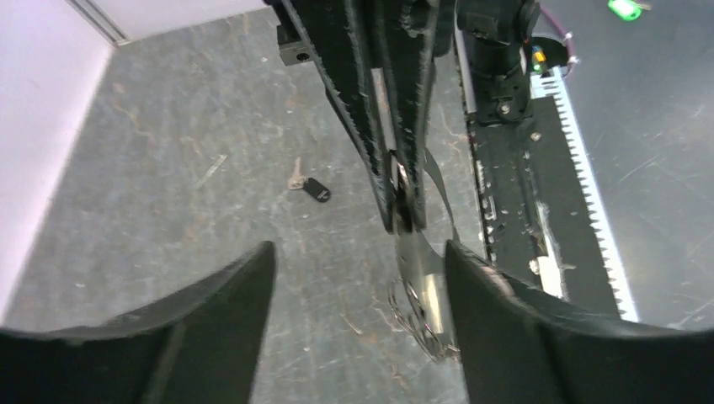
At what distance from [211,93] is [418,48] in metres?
0.624

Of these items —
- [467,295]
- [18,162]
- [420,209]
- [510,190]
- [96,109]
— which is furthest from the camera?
[96,109]

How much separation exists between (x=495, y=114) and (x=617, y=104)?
14.8cm

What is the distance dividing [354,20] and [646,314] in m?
0.406

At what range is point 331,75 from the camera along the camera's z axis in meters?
0.117

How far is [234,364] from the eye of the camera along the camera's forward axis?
10.2 cm

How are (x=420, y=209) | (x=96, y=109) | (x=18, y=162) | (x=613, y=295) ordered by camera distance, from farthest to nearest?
(x=96, y=109), (x=18, y=162), (x=613, y=295), (x=420, y=209)

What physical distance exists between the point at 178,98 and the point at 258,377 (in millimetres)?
510

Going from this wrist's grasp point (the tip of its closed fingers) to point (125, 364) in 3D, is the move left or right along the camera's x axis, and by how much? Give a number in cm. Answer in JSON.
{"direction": "left", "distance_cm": 3.4}

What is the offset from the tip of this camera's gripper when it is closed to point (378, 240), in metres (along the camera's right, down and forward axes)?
(0.021, 0.027, 0.304)

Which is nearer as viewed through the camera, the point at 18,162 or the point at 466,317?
the point at 466,317

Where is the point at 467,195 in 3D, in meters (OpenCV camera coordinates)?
(0.130, -0.009, 0.451)

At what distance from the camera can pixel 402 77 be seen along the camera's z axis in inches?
4.57

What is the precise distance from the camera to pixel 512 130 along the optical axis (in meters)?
0.473

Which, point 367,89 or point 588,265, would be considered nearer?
point 367,89

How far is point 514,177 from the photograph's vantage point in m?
0.446

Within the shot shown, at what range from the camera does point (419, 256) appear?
0.150 m

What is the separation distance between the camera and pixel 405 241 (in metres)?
0.147

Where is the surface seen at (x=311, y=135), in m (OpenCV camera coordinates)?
(-0.078, -0.103, 0.551)

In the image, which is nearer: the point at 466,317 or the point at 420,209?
the point at 466,317

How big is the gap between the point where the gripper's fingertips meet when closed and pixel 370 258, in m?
0.301

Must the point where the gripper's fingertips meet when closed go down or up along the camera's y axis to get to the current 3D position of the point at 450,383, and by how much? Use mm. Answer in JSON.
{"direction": "down", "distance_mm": 165}

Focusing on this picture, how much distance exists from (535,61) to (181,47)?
25.87 inches

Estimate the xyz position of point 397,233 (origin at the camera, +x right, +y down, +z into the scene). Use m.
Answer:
(0.014, 0.012, 0.147)

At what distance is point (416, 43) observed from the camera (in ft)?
0.364

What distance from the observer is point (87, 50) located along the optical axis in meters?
0.750

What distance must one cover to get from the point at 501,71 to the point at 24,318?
0.766 metres
